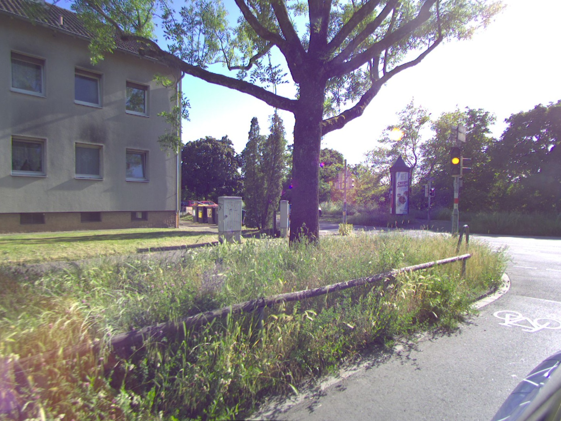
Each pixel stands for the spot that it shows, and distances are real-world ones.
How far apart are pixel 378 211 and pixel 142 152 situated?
21.2 meters

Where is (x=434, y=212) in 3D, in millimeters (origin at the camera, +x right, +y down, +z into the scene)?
(13755, 186, 32378)

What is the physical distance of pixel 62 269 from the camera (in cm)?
631

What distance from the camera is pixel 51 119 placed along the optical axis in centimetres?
1205

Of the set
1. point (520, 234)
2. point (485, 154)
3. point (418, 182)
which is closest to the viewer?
point (520, 234)

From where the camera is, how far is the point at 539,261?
1036cm

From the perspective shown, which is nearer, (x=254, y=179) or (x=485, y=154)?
(x=254, y=179)

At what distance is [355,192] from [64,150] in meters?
38.5

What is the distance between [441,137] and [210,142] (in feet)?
118

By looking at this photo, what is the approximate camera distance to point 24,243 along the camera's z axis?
27.9ft

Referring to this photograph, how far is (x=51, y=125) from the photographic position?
1205 cm

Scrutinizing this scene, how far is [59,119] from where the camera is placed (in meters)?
12.3

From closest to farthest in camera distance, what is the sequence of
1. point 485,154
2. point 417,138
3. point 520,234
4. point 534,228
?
1. point 520,234
2. point 534,228
3. point 485,154
4. point 417,138

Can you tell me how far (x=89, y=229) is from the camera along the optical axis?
13067mm

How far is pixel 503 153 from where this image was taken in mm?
33864

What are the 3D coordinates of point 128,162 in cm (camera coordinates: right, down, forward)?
(-661, -198, 1461)

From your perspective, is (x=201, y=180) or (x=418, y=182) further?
(x=201, y=180)

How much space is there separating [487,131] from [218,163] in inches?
1390

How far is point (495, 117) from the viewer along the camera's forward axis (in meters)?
38.3

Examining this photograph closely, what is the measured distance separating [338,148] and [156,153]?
48.6 meters

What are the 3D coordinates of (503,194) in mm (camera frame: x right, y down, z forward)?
(21111, -1452, 34810)

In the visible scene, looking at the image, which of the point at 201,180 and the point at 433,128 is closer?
the point at 433,128

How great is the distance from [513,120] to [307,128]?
43.0 metres
